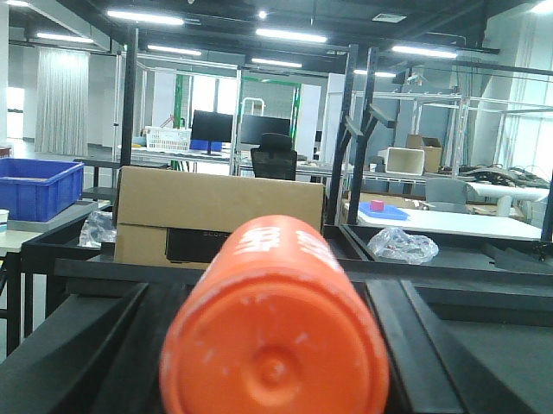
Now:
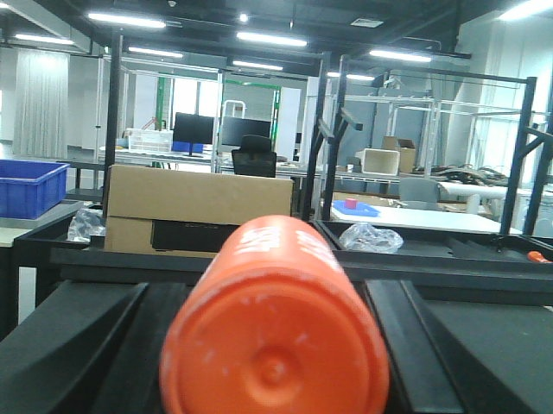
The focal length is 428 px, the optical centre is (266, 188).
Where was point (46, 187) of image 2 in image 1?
[58, 188]
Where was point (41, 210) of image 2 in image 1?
[53, 211]
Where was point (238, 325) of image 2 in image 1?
moved
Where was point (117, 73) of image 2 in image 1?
[133, 71]
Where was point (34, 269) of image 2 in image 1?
[44, 276]
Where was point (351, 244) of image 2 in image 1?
[381, 251]
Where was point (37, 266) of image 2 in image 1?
[46, 273]
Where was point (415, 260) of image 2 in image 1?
[451, 270]
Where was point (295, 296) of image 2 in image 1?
moved
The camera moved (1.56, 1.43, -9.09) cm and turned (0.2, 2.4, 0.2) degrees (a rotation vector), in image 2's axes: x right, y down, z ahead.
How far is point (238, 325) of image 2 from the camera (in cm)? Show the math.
In image 1: it moved, so can't triangulate
Depth ≈ 8.1 cm
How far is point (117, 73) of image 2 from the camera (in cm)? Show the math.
In image 1: (133, 71)
Lens distortion: small
Without the rotation = (133, 71) rotated by (-0.2, -2.4, -0.2) degrees = (113, 71)
Parallax in x = 113 - 117 = -4 px, too small to triangulate
Depth ≈ 183.7 cm
